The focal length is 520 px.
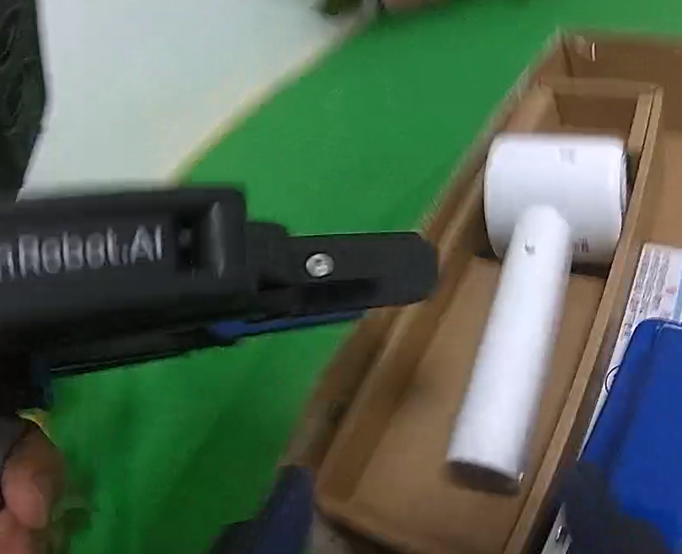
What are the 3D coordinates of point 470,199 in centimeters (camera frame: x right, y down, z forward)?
(6.3, -3.9, 25.3)

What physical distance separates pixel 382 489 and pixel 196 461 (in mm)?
158

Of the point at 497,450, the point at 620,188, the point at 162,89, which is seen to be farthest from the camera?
the point at 162,89

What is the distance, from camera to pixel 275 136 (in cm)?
61.8

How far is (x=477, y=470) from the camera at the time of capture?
0.155 meters

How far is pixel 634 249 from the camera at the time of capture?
0.198m

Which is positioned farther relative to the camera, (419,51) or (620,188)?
(419,51)

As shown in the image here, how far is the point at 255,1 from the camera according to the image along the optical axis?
2.485ft

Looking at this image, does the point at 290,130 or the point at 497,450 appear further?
the point at 290,130

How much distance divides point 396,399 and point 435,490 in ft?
0.149

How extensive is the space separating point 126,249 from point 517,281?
0.149 meters

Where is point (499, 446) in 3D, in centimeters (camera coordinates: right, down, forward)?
(5.0, 5.4, 15.3)

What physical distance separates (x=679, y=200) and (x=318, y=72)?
604mm

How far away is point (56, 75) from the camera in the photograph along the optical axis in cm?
58.2

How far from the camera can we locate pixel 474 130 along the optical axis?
0.423 m

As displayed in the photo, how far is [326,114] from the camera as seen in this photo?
0.598 m

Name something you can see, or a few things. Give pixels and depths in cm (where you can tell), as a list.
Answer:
- white hair dryer (519, 343): 17.2 cm
- blue case (663, 419)

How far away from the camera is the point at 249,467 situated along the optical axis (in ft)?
0.900
